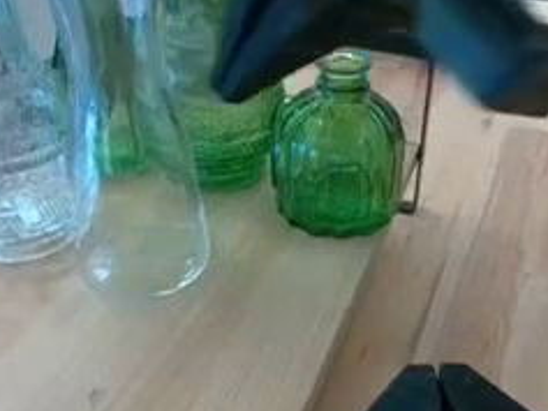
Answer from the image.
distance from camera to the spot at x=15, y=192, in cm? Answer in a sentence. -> The spot at x=15, y=192 lies at roughly 33.5 cm from the camera.
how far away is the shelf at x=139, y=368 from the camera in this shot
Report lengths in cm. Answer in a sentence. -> In this image, the depth of the shelf at x=139, y=368 is roughly 30.9 cm.
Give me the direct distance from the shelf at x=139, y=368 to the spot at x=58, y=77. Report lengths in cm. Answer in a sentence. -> In the real scene, the shelf at x=139, y=368 and the spot at x=58, y=77 are separated by 12.8 cm, point to point.
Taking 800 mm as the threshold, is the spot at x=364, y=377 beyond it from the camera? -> no
